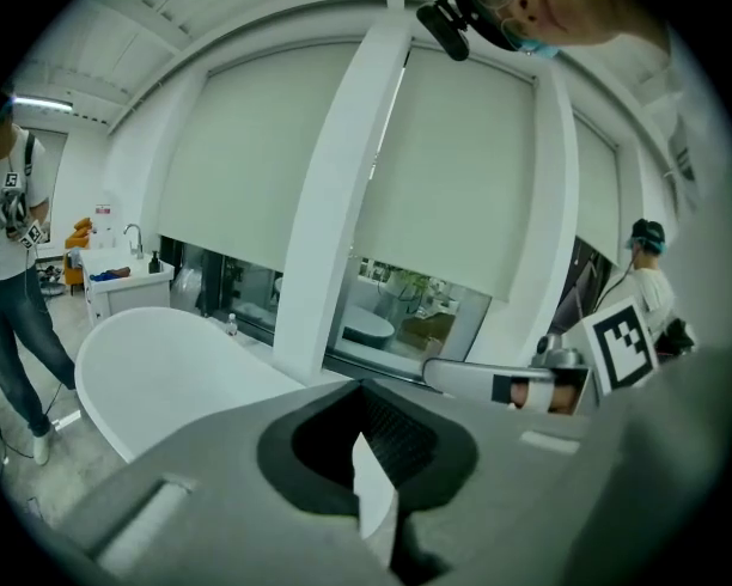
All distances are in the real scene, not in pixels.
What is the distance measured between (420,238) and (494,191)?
0.444 m

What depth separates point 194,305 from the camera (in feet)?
3.516

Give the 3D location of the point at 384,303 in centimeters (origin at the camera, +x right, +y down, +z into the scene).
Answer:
(12.1, 6.6, 116.9)

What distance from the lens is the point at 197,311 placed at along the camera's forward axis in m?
1.071

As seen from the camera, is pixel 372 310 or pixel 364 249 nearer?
pixel 364 249

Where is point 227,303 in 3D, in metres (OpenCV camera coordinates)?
(-1.108, 0.079, 1.233)

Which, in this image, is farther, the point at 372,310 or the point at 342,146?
the point at 372,310

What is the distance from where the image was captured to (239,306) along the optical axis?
1.274 m

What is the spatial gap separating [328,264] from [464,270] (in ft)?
1.962

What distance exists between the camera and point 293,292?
0.714 metres

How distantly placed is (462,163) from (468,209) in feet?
0.762

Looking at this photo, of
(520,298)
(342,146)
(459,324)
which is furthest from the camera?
(459,324)

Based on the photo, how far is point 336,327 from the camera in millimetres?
1234

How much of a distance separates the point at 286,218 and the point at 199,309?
1049 millimetres

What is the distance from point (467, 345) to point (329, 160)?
1240 millimetres

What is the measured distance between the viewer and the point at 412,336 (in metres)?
1.186

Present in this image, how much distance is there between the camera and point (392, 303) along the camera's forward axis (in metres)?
1.161

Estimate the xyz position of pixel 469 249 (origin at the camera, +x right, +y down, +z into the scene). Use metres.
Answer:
(0.468, -0.199, 0.744)

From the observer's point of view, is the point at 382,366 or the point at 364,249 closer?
the point at 364,249

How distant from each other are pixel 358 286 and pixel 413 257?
1.573ft

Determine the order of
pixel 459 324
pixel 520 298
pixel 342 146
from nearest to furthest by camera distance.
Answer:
pixel 342 146 < pixel 520 298 < pixel 459 324

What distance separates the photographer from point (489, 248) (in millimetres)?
731

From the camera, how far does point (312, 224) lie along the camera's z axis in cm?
65.3
